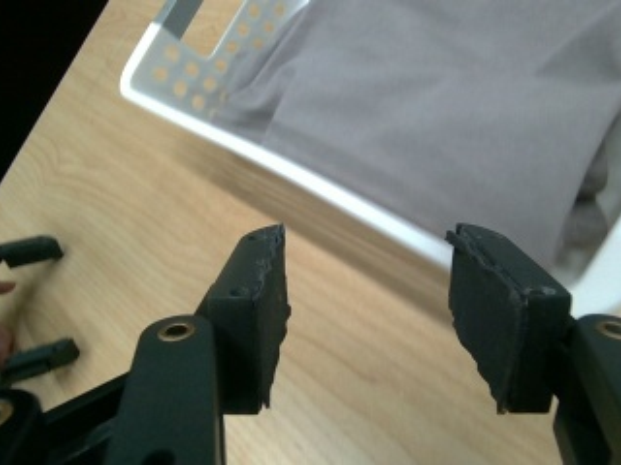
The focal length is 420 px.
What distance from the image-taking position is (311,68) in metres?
0.233

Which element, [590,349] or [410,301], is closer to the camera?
[590,349]

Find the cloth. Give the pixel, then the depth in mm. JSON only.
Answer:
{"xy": [466, 95], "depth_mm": 188}

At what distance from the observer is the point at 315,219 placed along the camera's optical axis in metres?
0.241

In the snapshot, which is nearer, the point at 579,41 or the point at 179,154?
the point at 579,41

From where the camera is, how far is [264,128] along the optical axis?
0.804ft

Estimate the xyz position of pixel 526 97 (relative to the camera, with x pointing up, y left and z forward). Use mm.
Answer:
(58, -94, 176)

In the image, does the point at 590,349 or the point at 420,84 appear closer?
the point at 590,349

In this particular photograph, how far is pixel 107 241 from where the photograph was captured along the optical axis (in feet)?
1.119

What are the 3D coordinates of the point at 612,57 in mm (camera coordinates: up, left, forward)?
(73, -125, 167)

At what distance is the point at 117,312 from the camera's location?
1.010 feet

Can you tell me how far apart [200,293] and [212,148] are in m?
0.106

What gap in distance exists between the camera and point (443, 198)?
0.181 meters

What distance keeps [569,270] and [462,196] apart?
2.05 inches

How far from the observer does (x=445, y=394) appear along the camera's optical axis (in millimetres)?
177

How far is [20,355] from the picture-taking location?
290mm

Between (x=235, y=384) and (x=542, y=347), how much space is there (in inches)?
2.10

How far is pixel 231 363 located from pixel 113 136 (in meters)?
0.366
